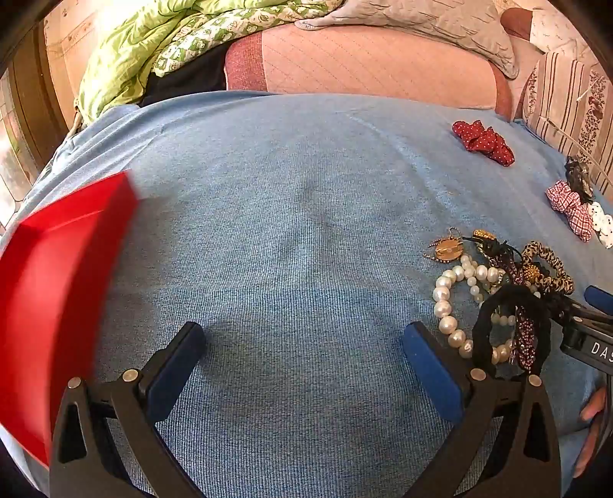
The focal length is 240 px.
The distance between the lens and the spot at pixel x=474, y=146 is 8.8 inches.
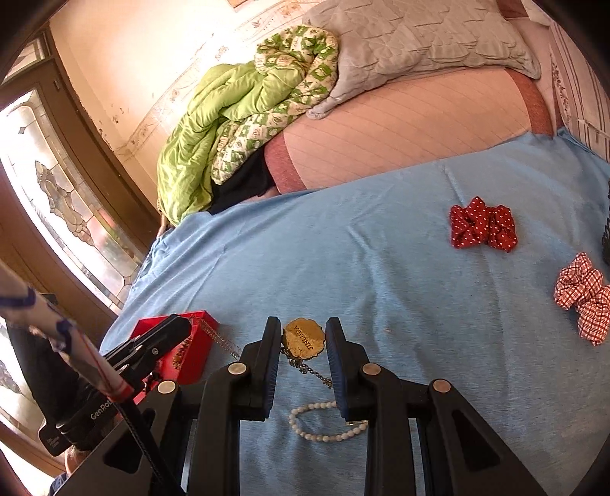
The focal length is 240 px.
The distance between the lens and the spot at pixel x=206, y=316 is 13.2 inches.
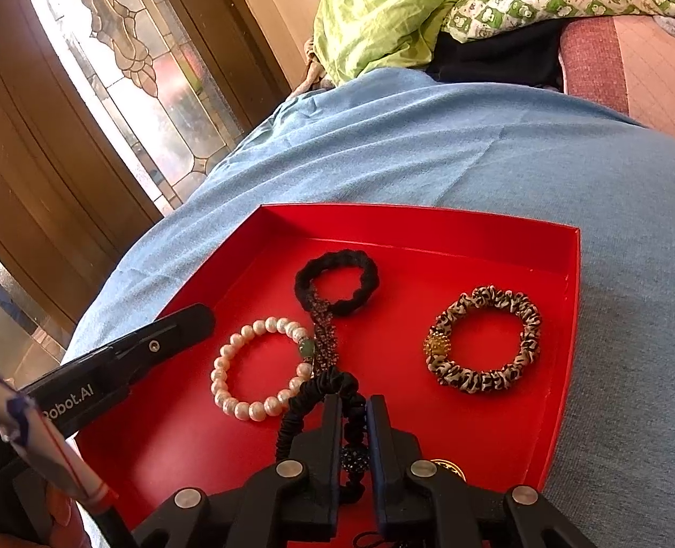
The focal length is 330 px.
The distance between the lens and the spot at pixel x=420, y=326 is 6.6 inches.
